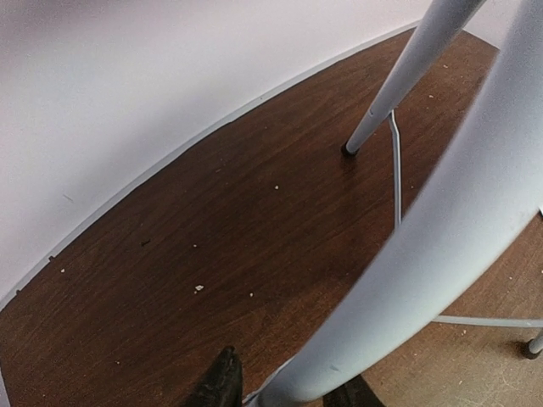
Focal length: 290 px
Pixel (233, 166) appears at a camera distance of 34.7 cm.
The real-world distance between pixel (193, 267) and pixel (172, 232) is approximately 5.3 cm.
The estimated distance from pixel (321, 292) to pixel (293, 75) is 34.1 cm.
Along the camera's viewing axis, pixel (321, 292) is 25.8 cm out.
The distance of pixel (233, 166) from pixel (125, 349) is about 24.9 cm.
Pixel (193, 267) sits 28.7 cm from the camera.
From where the picture was taken, pixel (293, 75) is about 42.7 cm away.
